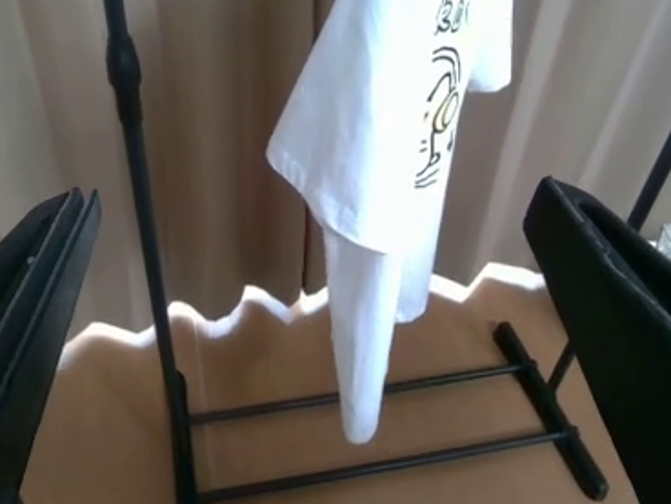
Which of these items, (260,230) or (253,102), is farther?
(260,230)

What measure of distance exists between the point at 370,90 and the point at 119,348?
1.105 metres

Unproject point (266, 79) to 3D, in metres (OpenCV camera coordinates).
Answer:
(-0.127, -0.312, 1.052)

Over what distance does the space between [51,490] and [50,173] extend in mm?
616

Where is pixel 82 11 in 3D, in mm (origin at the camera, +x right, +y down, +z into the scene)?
(-392, -373, 866)

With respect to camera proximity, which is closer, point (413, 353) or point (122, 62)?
point (122, 62)

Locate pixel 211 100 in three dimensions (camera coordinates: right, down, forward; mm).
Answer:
(-223, -270, 1032)

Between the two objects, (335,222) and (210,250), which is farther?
(210,250)

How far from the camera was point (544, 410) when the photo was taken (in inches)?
51.48

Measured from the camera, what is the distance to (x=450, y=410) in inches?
51.44

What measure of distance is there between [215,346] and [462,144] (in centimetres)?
71.7

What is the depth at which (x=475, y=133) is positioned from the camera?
4.192ft

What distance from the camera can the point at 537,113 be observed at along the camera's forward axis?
1.282 m

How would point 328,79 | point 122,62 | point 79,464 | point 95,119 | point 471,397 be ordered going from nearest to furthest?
point 328,79
point 122,62
point 95,119
point 79,464
point 471,397

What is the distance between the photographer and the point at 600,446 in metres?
1.273

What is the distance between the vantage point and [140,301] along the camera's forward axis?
1.330 m

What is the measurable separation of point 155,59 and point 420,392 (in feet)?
2.878

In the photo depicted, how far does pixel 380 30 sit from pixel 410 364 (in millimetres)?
1030

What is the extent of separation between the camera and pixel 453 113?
773mm

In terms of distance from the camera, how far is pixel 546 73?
123.7cm

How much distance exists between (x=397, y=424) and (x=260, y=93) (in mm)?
728

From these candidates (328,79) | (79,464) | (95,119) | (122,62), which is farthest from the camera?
(79,464)

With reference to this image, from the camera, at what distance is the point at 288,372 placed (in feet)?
4.417
